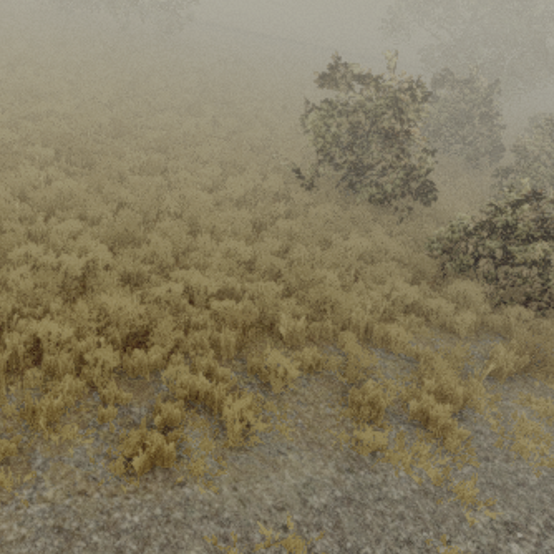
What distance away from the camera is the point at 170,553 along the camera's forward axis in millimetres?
4922

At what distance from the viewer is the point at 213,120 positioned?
18427 millimetres

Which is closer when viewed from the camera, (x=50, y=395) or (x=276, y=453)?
(x=50, y=395)

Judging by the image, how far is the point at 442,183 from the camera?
1940 centimetres

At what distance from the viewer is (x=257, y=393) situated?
23.0 feet

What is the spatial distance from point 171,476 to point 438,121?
59.1 ft

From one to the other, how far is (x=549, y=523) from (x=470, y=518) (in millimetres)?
1028

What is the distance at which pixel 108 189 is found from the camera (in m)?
10.3

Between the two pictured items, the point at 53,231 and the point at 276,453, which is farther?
the point at 53,231

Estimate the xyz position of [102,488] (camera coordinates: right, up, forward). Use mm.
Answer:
(-1730, -2034, 5184)

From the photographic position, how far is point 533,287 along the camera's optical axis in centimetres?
1192

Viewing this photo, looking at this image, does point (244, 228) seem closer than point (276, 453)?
No

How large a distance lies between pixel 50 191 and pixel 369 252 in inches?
267

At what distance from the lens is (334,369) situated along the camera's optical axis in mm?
7985

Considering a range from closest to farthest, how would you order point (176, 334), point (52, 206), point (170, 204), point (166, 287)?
1. point (176, 334)
2. point (166, 287)
3. point (52, 206)
4. point (170, 204)

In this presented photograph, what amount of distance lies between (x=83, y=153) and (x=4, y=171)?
2.08 metres

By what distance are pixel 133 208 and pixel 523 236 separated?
740 centimetres

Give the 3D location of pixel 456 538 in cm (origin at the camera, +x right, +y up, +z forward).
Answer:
(177, -265, 621)

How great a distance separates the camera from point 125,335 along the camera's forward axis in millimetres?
7135

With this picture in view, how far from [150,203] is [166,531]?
6.80 m

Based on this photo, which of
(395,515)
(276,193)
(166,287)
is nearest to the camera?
(395,515)

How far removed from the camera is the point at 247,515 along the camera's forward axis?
5.53 meters

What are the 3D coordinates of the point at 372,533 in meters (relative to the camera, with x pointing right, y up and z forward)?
(0.88, -2.53, 5.88)
